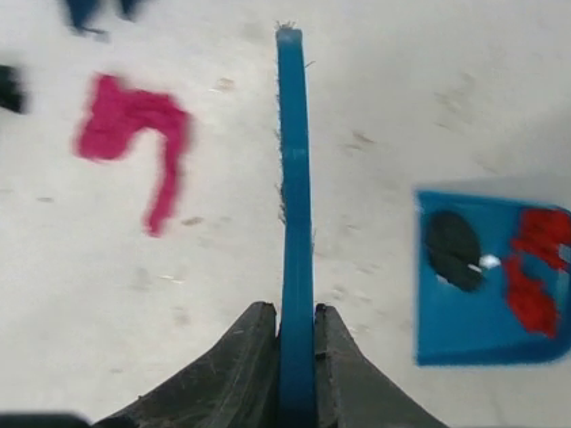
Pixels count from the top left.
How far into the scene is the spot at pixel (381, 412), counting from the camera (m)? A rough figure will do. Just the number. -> 0.08
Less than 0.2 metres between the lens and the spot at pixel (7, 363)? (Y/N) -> N
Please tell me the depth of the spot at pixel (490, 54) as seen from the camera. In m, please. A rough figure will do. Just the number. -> 0.39
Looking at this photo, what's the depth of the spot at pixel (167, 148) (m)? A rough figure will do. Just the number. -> 0.39
